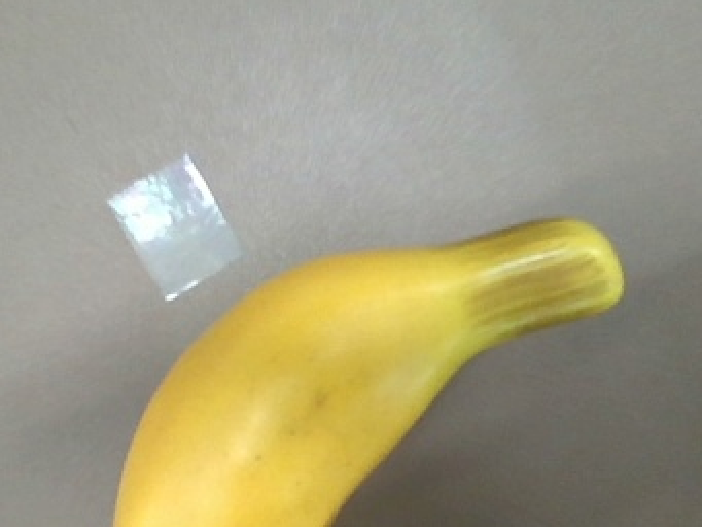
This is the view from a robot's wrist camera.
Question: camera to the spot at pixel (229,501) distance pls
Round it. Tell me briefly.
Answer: 5in or so.

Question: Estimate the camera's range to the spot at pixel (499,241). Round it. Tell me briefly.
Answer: Around 6in.

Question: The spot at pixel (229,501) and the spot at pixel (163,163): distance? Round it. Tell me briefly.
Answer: About 4in.

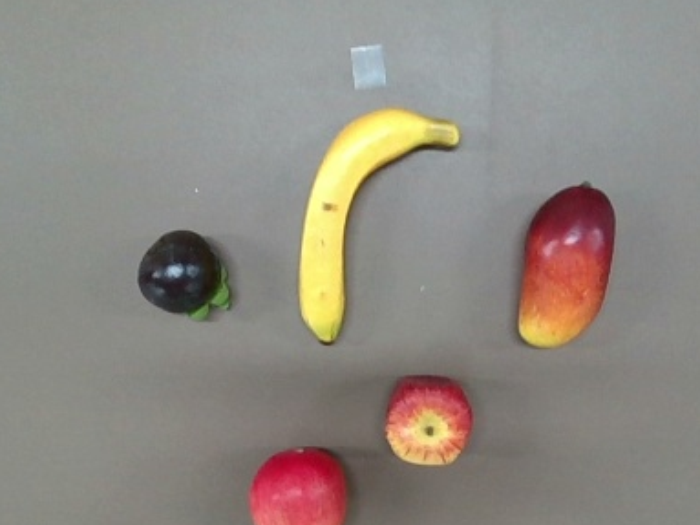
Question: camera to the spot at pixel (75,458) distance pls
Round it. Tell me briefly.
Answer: 24in or so.

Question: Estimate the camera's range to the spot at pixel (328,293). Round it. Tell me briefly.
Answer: Around 21in.

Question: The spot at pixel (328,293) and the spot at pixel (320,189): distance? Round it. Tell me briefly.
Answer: About 3in.

